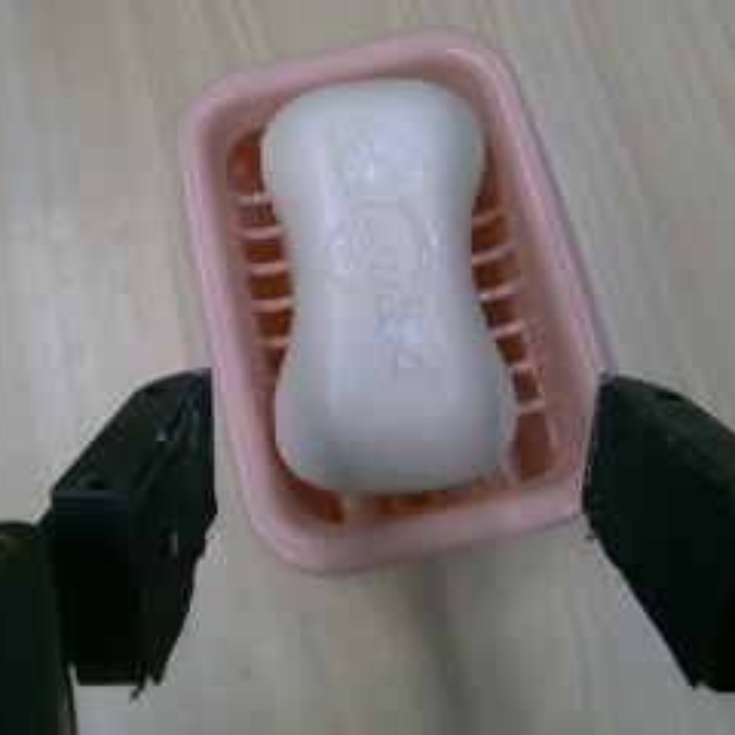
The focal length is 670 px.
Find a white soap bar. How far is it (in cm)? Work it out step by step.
Pixel: (390, 289)
Endpoints: (368, 80), (403, 495)
Apparent span = √((403 − 368)² + (495 − 80)²) = 416 px
Physical span ≈ 9.1 cm
Distance from the camera = focal length × physical span ÷ apparent span = 670 × 9.1 ÷ 416 = 14.7 cm
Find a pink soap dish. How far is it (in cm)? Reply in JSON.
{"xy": [215, 197], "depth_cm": 15.8}
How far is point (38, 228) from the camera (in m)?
0.19
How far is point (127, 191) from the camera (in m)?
0.20
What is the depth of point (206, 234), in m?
0.15
